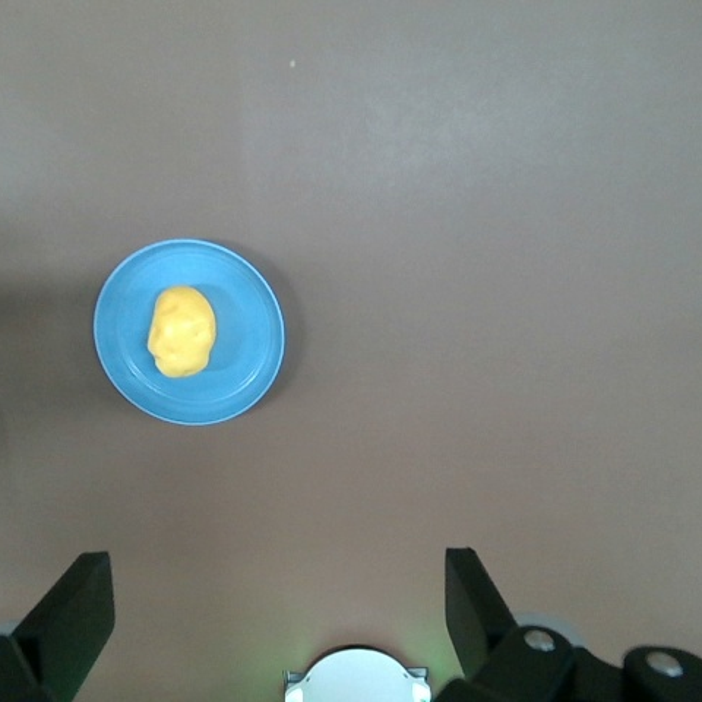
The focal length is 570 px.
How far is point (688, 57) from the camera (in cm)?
52.9
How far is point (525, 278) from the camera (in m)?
0.59
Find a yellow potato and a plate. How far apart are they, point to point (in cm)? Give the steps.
Yellow potato: pixel (182, 337), depth ≈ 55.0 cm
Plate: pixel (246, 357), depth ≈ 60.8 cm
Difference across the image ≈ 5.9 cm
Depth difference = 60.8 − 55.0 = 5.8 cm
Total distance = √(difference across the image² + depth difference²) = √(5.9² + 5.8²) = 8.3 cm
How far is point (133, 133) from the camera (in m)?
0.56
